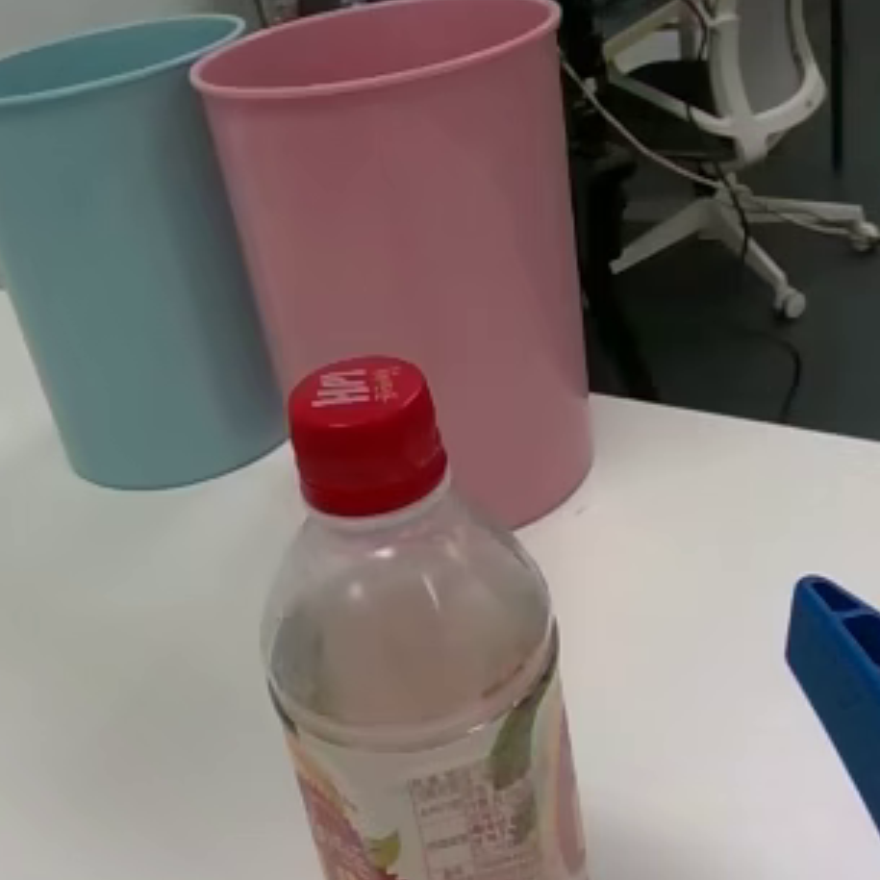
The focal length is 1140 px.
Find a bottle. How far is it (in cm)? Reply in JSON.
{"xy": [434, 774], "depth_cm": 23.9}
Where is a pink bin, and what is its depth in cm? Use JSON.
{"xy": [402, 238], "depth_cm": 45.4}
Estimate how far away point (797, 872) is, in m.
0.344
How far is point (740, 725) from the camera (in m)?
0.399
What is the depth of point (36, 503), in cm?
62.0
